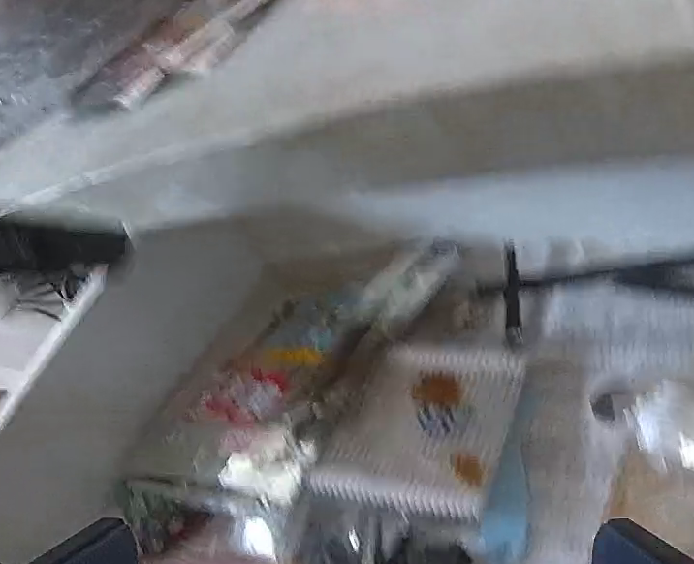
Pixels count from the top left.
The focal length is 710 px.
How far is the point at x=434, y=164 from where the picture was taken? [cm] 21.3 cm
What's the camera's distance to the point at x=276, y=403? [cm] 30.9 cm
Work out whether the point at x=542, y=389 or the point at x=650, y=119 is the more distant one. the point at x=542, y=389
